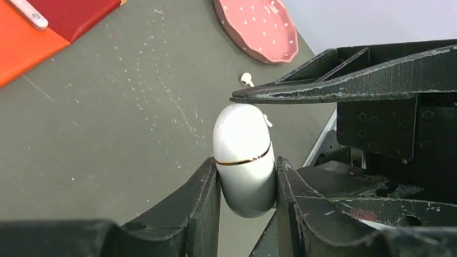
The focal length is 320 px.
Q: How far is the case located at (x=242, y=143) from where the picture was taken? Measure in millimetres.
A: Approx. 124 mm
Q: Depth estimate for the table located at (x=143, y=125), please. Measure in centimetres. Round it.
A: Approx. 35 cm
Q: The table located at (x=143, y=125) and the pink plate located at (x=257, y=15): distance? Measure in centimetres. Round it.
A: Approx. 34 cm
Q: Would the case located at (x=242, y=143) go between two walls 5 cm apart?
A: Yes
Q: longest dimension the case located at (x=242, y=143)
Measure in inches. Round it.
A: Approx. 2 in
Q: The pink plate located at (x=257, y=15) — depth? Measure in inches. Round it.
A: Approx. 23 in
